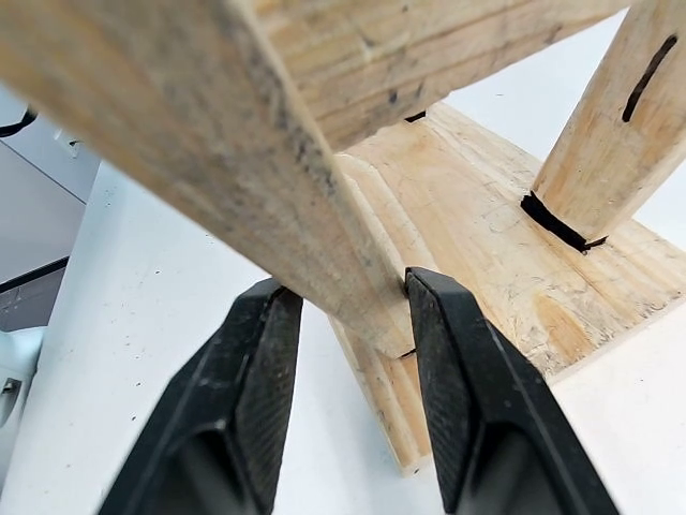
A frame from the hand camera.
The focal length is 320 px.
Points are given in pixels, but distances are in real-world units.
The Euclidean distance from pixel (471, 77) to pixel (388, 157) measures 18.9 cm.
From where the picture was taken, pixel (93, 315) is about 23.0 cm away.
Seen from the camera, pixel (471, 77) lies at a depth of 6.1 cm.
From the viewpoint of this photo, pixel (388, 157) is 24.4 cm away.
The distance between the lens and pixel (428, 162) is 22.9 cm.
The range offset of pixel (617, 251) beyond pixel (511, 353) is 9.6 cm.
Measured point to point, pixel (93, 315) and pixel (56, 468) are 9.7 cm apart.
